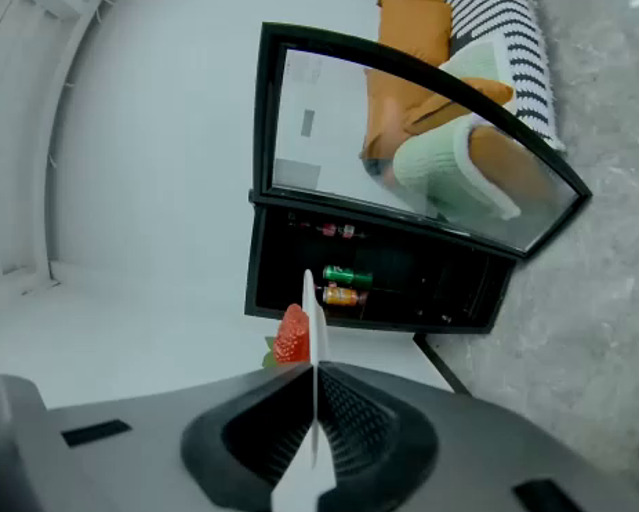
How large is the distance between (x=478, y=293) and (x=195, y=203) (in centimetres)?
136.3

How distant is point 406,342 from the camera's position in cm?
108.1

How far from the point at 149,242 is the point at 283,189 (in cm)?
98.4

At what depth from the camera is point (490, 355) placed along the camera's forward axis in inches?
28.48

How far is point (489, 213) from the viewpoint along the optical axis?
0.573 metres

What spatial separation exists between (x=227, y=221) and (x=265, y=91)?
2.559 ft

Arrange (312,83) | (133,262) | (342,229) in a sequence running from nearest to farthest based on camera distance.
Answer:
(312,83)
(342,229)
(133,262)

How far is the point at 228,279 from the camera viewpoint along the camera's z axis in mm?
1054

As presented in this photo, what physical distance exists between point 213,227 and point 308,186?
2.318 ft

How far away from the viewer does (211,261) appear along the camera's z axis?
1.023 m

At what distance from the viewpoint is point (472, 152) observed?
0.419 metres

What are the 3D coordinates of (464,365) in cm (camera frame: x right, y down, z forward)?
(73.3, 54.4, 84.9)

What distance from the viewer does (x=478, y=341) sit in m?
0.806

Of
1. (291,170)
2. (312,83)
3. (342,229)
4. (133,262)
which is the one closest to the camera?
(312,83)

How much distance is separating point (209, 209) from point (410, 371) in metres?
1.284

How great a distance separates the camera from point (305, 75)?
1.005 ft

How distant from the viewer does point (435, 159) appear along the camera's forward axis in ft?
1.639

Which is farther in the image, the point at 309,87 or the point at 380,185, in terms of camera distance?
the point at 380,185

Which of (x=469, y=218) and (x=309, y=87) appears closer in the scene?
(x=309, y=87)

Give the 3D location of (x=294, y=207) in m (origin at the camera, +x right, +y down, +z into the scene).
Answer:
(-0.060, -0.118, 0.500)

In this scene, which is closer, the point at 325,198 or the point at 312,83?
the point at 312,83

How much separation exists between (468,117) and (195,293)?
135.8cm

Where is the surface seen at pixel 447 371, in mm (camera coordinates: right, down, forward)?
(681, 608, 909)
